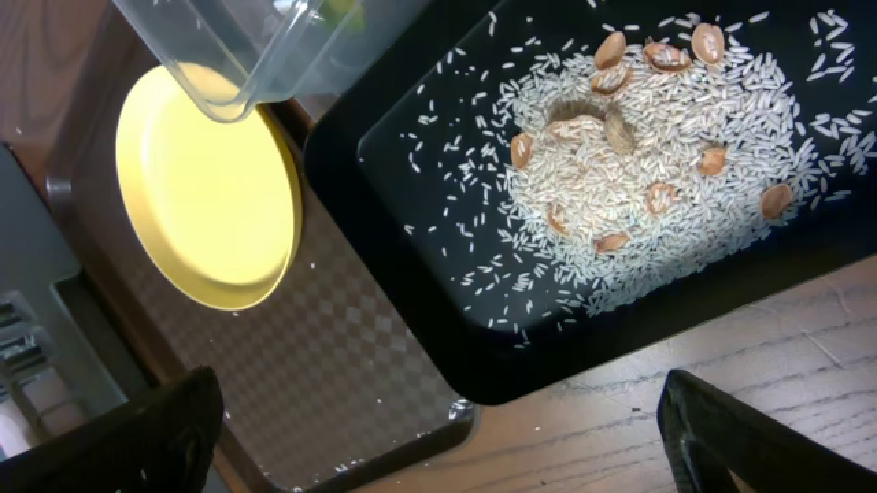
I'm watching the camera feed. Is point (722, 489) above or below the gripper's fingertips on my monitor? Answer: In the shot, point (722, 489) is below the gripper's fingertips.
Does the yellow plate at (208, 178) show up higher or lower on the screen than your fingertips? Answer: The yellow plate at (208, 178) is higher in the picture.
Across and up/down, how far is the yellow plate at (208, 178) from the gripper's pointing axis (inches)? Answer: It's 7.0 in to the left and 1.0 in down in the gripper's frame.
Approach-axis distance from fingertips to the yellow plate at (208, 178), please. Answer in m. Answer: 0.264 m more.
